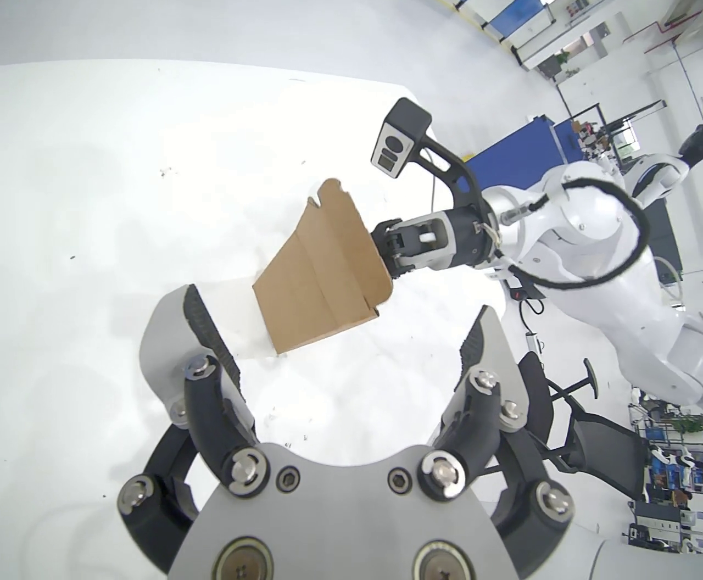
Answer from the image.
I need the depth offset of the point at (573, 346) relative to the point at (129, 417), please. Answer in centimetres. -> 307.5 centimetres.
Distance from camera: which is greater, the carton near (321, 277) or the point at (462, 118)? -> The point at (462, 118).
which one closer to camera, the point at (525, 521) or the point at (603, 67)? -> The point at (525, 521).
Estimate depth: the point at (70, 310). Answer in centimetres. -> 18.6 centimetres.
